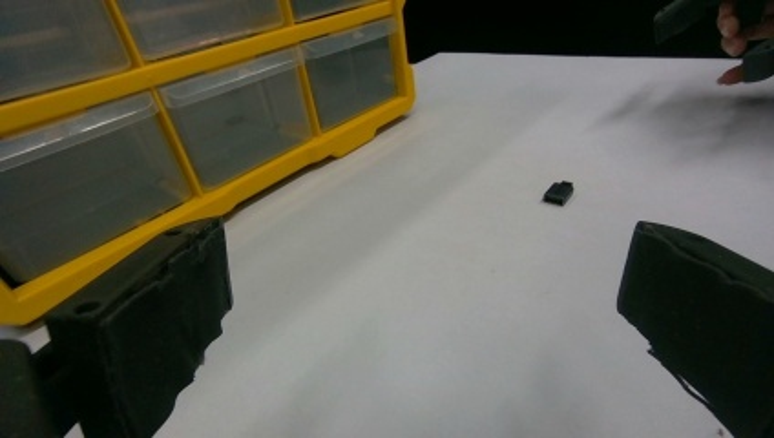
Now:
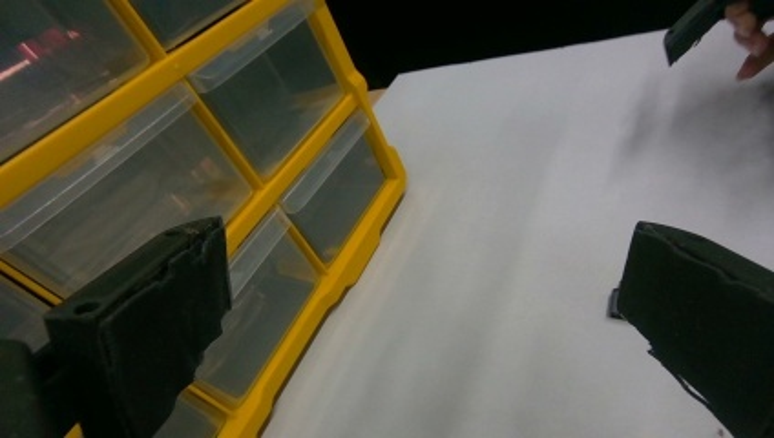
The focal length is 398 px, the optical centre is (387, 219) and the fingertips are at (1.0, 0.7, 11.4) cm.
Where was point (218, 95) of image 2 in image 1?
out of view
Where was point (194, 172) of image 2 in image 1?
out of view
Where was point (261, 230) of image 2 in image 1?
[277, 54]
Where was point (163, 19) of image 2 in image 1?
out of view
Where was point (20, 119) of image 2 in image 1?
out of view
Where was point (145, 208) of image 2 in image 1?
out of view
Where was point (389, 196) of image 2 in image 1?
[395, 106]
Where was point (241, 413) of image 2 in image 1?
[207, 196]
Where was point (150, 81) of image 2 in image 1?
out of view
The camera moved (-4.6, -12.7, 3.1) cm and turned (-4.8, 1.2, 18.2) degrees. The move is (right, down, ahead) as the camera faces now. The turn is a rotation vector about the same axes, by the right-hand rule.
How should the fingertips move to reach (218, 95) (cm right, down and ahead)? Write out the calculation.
In image 1: out of view, so can't triangulate
Depth by eye ≈ 23.9 cm
Right of the camera = (x − centre x) × depth ÷ focal length = (218 − 387) × 23.9 ÷ 398 = -10.1 cm
Down from the camera = (y − centre y) × depth ÷ focal length = (95 − 219) × 23.9 ÷ 398 = -7.4 cm
From the fingertips = (right, down, depth) − fingertips = (-10.1, -7.4, 23.9) − (1.0, 0.7, 11.4) = (-11.1, -8.1, 12.5) cm
Would closing now pinch that exact spot? no
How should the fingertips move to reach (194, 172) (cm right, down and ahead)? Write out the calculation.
In image 1: out of view, so can't triangulate
Depth by eye ≈ 23.4 cm
Right of the camera = (x − centre x) × depth ÷ focal length = (194 − 387) × 23.4 ÷ 398 = -11.3 cm
Down from the camera = (y − centre y) × depth ÷ focal length = (172 − 219) × 23.4 ÷ 398 = -2.8 cm
From the fingertips = (right, down, depth) − fingertips = (-11.3, -2.8, 23.4) − (1.0, 0.7, 11.4) = (-12.3, -3.5, 12.0) cm
Would closing now pinch that exact spot? no
